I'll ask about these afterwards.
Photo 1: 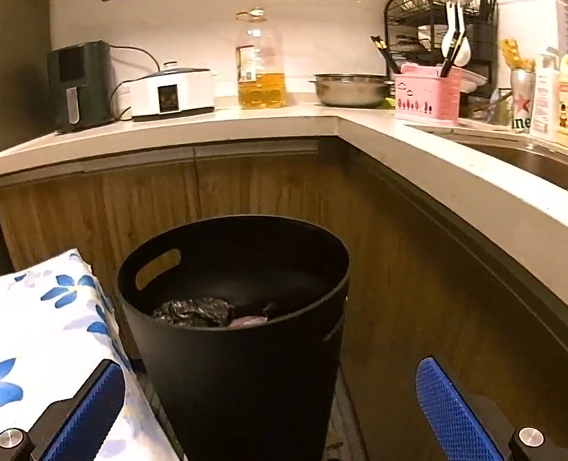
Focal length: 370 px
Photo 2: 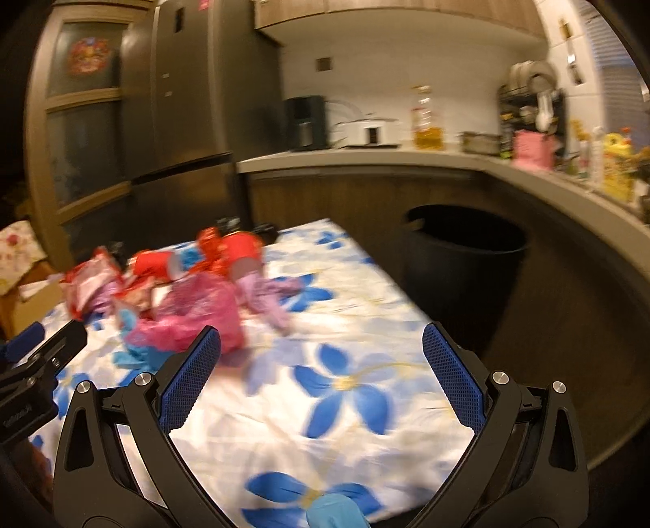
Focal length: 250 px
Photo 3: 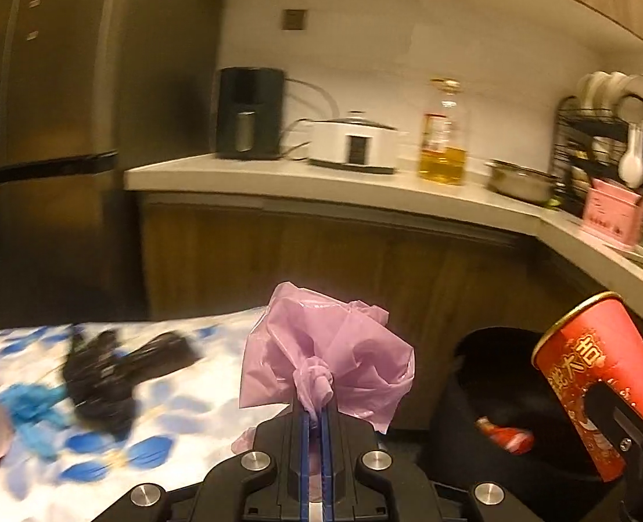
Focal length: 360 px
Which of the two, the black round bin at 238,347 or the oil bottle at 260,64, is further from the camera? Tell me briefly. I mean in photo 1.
The oil bottle is further away.

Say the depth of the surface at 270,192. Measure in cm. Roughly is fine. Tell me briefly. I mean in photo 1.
90 centimetres from the camera.

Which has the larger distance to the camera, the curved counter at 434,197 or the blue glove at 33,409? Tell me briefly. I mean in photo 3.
The curved counter sits farther back.

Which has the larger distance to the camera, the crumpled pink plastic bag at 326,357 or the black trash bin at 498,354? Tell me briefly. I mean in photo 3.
Probably the black trash bin.

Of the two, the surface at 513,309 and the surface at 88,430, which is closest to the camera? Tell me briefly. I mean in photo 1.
The surface at 88,430 is closer.

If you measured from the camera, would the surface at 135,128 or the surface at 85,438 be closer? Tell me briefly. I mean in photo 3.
The surface at 85,438 is closer to the camera.

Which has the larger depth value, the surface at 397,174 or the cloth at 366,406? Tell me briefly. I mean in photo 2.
The more distant is the surface at 397,174.

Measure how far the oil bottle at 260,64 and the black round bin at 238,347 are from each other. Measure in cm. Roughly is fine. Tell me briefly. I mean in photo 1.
~103 centimetres

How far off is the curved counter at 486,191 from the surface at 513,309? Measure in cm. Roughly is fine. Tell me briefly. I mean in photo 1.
11 centimetres or so.

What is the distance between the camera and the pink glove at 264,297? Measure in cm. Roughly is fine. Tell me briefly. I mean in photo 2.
That's 30 centimetres.

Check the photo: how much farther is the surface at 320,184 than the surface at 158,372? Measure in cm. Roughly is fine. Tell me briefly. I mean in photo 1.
Looks like 62 centimetres.

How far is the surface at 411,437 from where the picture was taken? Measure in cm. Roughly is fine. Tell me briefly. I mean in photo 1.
52 centimetres, roughly.

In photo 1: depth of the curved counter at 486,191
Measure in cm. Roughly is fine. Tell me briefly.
Roughly 28 centimetres.

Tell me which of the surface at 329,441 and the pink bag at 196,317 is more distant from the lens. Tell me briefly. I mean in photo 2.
I'd go with the pink bag at 196,317.

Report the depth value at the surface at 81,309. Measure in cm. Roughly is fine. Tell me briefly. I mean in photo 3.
78 centimetres from the camera.

